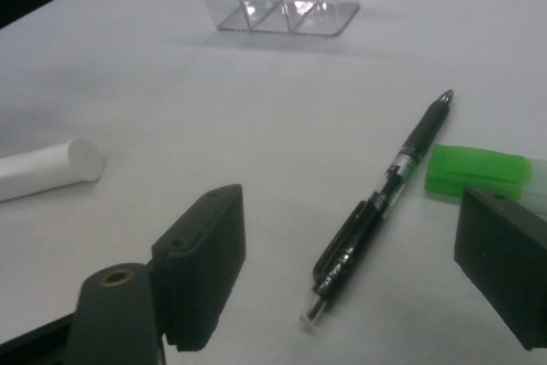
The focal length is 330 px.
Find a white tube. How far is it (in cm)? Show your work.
Location: (66, 163)
Opposite edges: (44, 149), (53, 187)
Size in the image = √((53 - 44)² + (187 - 149)²) = 39 px
True size ≈ 2.3 cm
Depth = focal length · true size / size in the image = 330 · 2.3 / 39 = 19.5 cm
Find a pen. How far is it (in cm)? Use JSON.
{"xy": [344, 251], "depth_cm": 14.0}
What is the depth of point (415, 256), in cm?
14.1
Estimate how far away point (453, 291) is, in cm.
13.0
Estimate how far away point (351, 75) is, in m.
0.230
